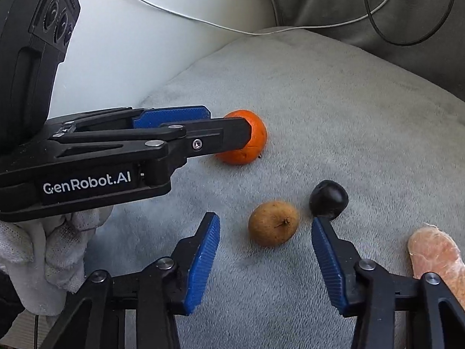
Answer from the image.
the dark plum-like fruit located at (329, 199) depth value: 5 inches.
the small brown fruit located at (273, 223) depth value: 5 inches.
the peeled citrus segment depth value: 3 inches.
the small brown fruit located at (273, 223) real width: 1 inch.
